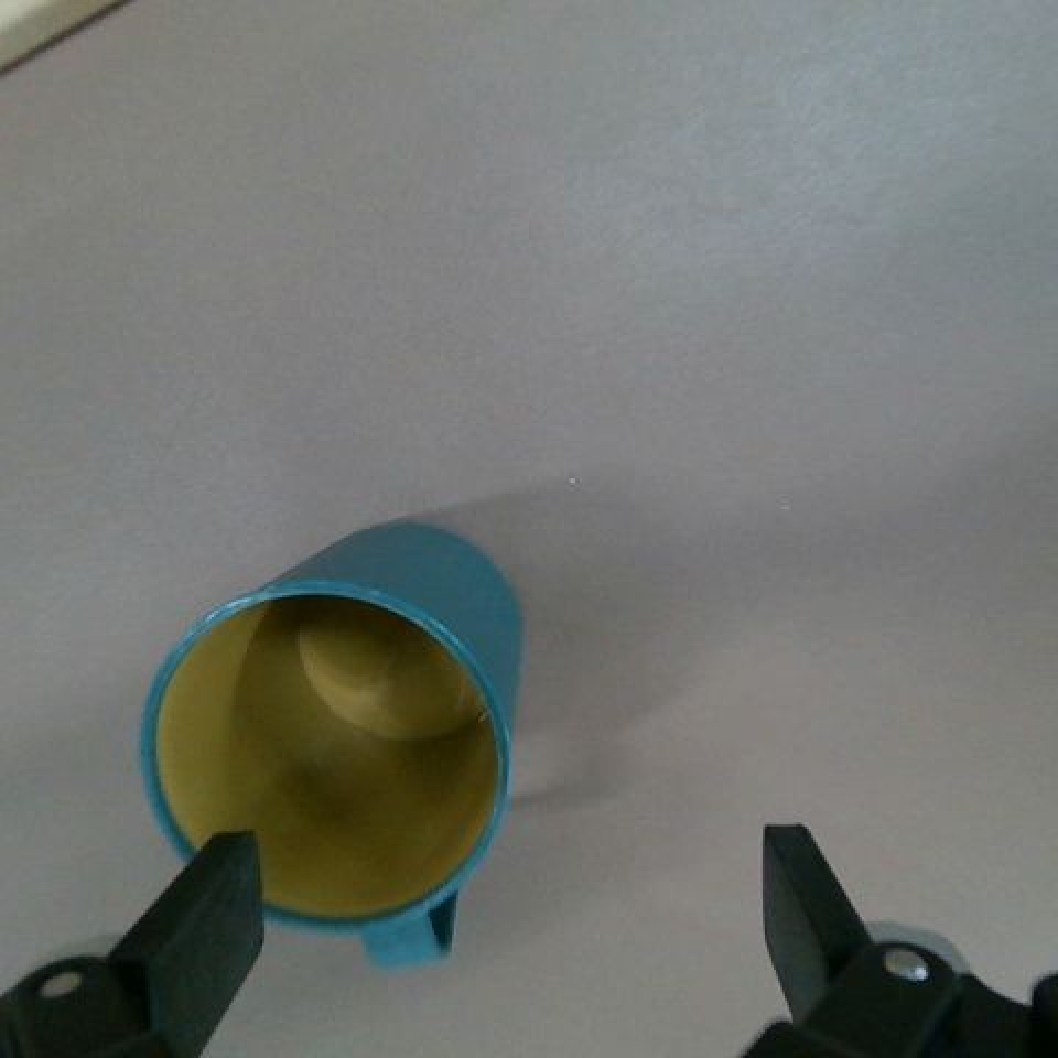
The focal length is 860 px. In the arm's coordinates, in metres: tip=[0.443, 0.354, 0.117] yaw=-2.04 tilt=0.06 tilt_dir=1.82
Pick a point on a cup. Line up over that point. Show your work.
Cup: pixel (336, 741)
Spot straight below the gripper: (549, 658)
Offset right in the image ≈ -0.065 m
Offset up in the image ≈ -0.020 m
Image right, in the arm's axes = (cos(yaw), sin(yaw)) = (cos(-2.04), sin(-2.04)) = (-0.452, -0.892)
Image up, in the arm's axes = (-sin(yaw), cos(yaw)) = (0.892, -0.452)
Move = offset right · image right + offset up · image up = -0.065 · (-0.452, -0.892) + (-0.020) · (0.892, -0.452) = (0.012, 0.067) m
New position = tip + move = (0.443, 0.354) + (0.012, 0.067) = (0.455, 0.421) m
Length of the move = √(0.012² + 0.067²) = 0.068 m
Lined up already (within 0.02 m)? 0.068 ≥ 0.02, so no
